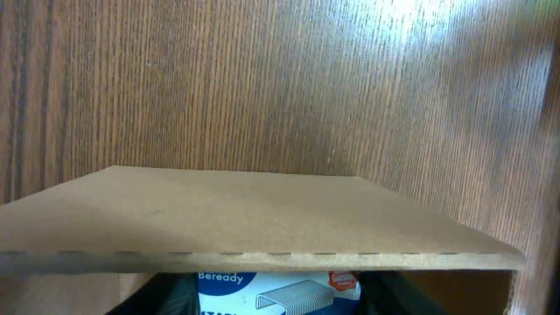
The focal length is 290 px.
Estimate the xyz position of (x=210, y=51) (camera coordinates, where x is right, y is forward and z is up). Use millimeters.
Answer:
(-36, 146, 55)

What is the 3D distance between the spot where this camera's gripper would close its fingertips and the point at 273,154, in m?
0.072

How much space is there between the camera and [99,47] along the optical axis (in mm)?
139

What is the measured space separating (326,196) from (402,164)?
0.268 ft

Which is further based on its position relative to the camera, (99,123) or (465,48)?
(465,48)

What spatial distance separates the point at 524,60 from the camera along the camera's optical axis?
0.173 m

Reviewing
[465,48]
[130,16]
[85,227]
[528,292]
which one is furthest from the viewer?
[528,292]

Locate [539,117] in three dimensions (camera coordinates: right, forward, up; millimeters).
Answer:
(166, 180, 26)

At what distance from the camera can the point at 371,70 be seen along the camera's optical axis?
16.0 centimetres

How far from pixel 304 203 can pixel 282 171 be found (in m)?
0.063

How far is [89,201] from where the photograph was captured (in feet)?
0.268

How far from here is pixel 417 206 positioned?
0.343 feet

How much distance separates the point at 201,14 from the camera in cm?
14.3

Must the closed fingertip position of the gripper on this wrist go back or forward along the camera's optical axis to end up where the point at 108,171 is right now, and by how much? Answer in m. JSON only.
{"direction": "forward", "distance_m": 0.032}

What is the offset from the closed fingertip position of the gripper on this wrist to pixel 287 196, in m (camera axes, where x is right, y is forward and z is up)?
(0.004, 0.012, 0.019)

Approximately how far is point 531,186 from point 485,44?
0.325 feet

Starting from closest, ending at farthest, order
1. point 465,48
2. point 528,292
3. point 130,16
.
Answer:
point 130,16 < point 465,48 < point 528,292

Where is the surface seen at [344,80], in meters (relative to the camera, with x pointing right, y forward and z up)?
(0.036, 0.158, 0.043)

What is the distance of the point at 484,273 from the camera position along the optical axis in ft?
0.246

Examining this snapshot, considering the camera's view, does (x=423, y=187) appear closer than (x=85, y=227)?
No

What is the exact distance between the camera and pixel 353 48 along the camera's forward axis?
0.157 m

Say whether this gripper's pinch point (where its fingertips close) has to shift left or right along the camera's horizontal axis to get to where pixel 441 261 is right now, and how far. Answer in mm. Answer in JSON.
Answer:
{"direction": "right", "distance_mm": 38}

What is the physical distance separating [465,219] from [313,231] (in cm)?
15.7

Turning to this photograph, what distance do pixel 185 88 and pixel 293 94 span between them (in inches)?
2.25

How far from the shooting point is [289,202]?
9.8cm

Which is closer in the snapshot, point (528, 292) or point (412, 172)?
point (412, 172)
